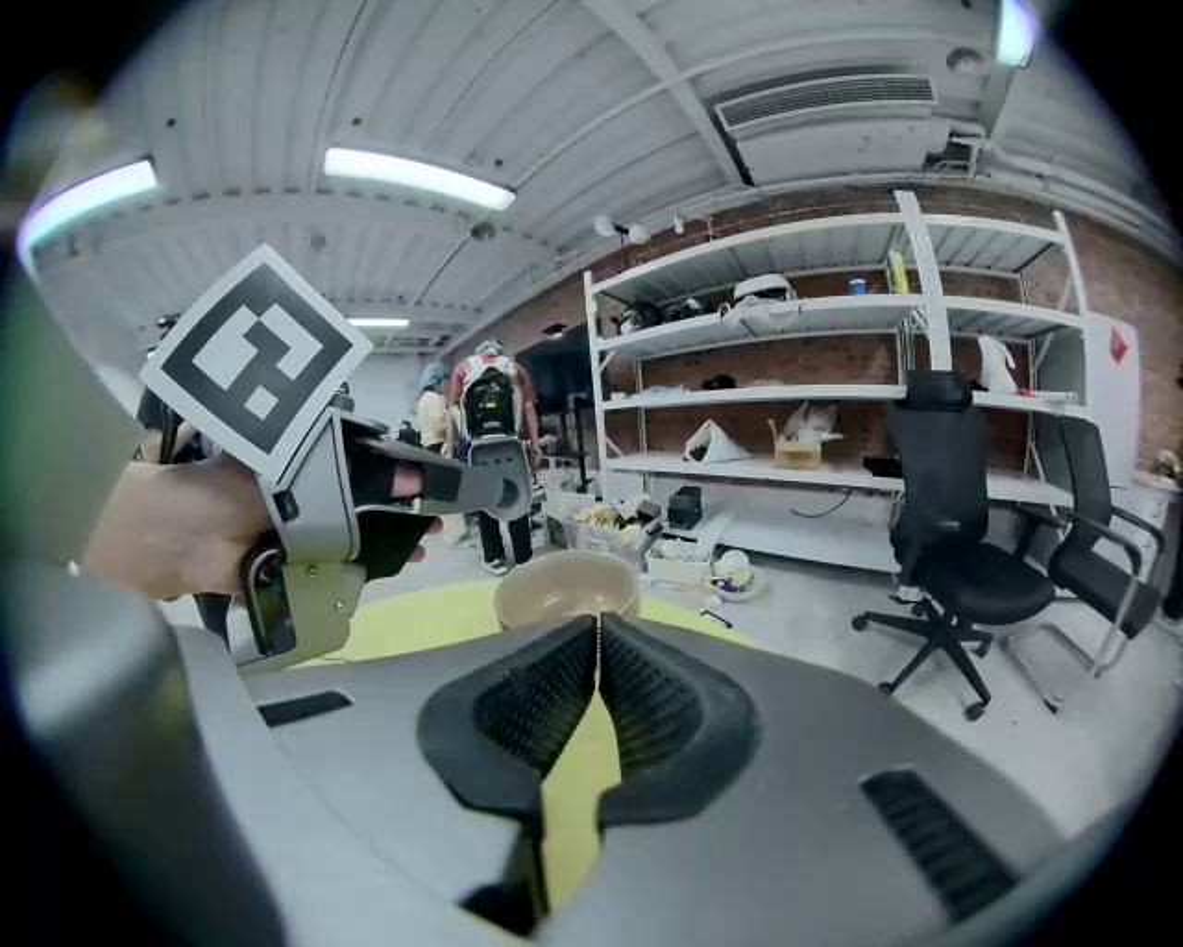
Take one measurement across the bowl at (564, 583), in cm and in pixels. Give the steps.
Actual size: about 12.2 cm
Edge pixels: (496, 592), (634, 580)
Size in the image = sqrt((634 - 496)^2 + (592 - 580)^2) = 139 px
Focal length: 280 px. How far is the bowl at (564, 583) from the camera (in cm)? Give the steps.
Depth = focal length * actual size / size in the image = 280 * 12.2 / 139 = 24.6 cm
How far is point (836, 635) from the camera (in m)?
0.94
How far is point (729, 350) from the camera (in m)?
1.95
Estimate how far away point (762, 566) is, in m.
1.56
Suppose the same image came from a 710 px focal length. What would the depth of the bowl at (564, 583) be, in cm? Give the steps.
Depth = focal length * actual size / size in the image = 710 * 12.2 / 139 = 62.3 cm
